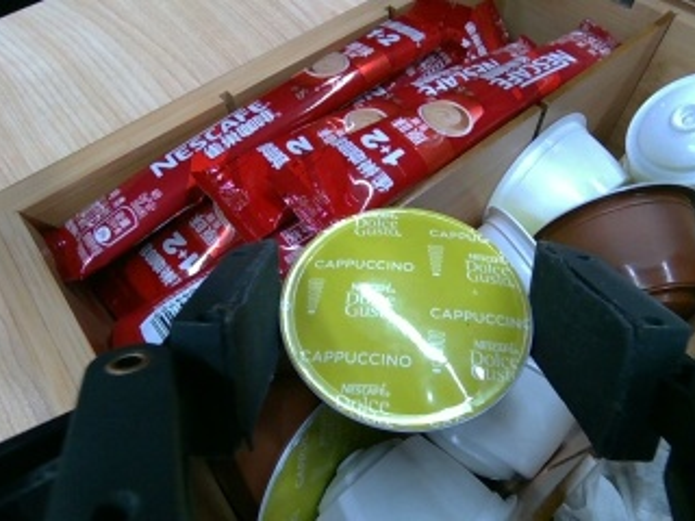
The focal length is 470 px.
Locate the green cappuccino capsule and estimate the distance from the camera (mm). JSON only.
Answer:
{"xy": [407, 315], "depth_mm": 85}

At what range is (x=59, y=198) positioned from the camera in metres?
0.136

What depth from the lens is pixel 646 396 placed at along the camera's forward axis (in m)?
0.067

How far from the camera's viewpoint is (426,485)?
0.110 metres

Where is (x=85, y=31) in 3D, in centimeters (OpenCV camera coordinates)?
(-16.9, -14.9, 31.0)

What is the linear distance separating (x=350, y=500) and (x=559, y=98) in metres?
0.127

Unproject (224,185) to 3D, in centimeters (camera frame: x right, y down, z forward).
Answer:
(-3.2, -2.0, 12.7)

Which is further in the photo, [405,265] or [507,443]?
[507,443]

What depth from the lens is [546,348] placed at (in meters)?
0.088

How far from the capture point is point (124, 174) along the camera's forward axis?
0.142m

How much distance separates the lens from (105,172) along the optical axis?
139 millimetres

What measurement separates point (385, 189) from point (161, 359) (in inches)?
2.84

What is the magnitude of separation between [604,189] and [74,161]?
6.27 inches

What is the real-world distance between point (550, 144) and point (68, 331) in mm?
144

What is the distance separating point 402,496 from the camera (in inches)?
4.19

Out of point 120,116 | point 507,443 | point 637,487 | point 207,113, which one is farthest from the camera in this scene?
point 120,116

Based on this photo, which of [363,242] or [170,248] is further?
[170,248]

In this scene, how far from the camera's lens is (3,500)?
62mm
